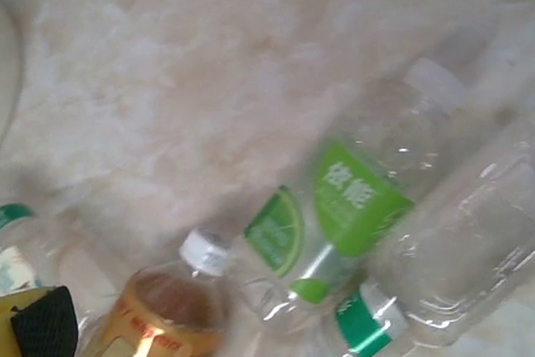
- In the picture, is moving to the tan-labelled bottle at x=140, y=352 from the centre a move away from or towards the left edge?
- Towards.
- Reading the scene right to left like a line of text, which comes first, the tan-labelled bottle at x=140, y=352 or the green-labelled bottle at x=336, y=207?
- The green-labelled bottle.
